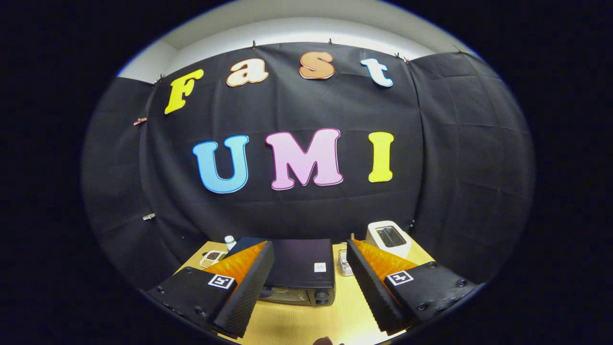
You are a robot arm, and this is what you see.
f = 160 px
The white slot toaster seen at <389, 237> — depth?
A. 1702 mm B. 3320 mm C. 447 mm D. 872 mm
C. 447 mm
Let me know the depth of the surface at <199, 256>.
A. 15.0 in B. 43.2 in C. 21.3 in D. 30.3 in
C. 21.3 in
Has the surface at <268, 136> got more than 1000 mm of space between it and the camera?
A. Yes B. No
B. No
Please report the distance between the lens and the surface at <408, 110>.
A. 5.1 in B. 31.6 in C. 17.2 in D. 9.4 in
B. 31.6 in
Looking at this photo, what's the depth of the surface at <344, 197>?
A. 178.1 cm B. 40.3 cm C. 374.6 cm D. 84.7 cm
D. 84.7 cm
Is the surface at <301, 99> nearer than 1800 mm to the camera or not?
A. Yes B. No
A. Yes
